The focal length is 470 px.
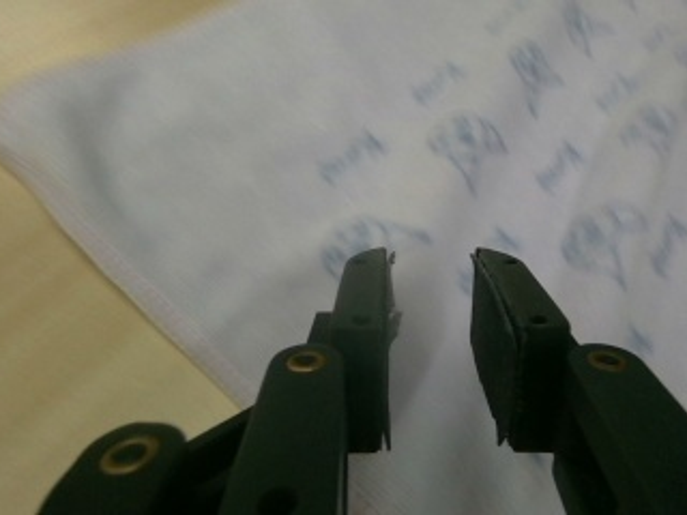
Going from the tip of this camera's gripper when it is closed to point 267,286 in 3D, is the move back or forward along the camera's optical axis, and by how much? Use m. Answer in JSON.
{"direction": "forward", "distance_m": 0.030}

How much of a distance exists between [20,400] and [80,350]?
1.6cm

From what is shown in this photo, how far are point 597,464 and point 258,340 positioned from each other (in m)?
0.091

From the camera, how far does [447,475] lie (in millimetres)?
110

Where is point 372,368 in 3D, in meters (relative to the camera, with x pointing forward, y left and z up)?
(0.077, -0.005, -0.018)

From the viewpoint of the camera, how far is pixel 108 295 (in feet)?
0.453

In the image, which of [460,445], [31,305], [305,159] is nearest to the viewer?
[460,445]

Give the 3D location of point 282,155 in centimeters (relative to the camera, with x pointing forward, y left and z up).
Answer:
(16.5, 2.1, 3.5)

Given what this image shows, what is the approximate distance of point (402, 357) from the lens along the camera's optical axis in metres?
0.127

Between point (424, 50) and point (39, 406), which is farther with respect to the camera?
point (424, 50)

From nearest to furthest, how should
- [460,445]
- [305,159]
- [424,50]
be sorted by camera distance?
[460,445]
[305,159]
[424,50]

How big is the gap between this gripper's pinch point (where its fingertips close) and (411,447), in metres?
0.040

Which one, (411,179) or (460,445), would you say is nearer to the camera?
(460,445)

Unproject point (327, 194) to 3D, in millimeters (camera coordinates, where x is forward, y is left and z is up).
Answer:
(161, 5, 22)

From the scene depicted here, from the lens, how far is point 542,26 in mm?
217

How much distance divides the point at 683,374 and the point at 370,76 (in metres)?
0.158

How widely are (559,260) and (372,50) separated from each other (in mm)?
115

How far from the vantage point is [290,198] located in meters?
0.158

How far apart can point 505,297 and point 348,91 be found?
0.409 feet

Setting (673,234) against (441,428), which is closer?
(441,428)

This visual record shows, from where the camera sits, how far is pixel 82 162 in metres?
0.154

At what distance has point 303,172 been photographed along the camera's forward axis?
0.536ft

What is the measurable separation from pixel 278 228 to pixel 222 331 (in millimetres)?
37

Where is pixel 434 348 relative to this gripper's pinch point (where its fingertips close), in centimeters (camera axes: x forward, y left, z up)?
(1.8, -0.6, -1.8)

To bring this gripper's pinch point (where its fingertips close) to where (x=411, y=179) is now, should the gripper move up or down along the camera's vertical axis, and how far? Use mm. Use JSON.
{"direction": "up", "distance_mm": 36}

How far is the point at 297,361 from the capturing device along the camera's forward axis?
74 millimetres

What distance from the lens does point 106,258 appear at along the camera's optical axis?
5.55 inches
